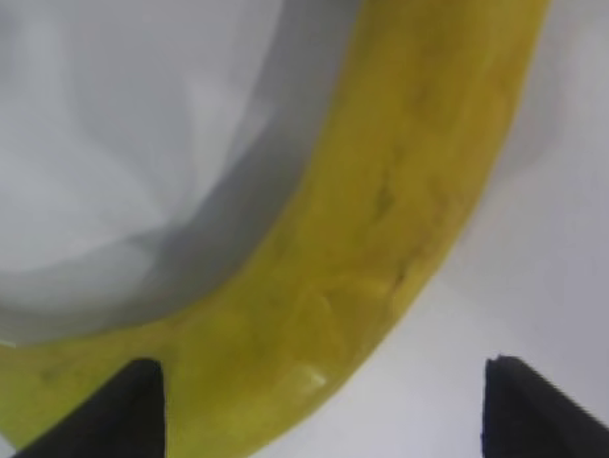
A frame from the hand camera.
Are you pointing at the banana seen at [377, 207] closely enough that the miss is under 20 millimetres?
[1] No [2] Yes
Answer: [1] No
how far ahead of the gripper tips is the banana seen at [377, 207] along its axis
No need to be exact.
Answer: 8 millimetres
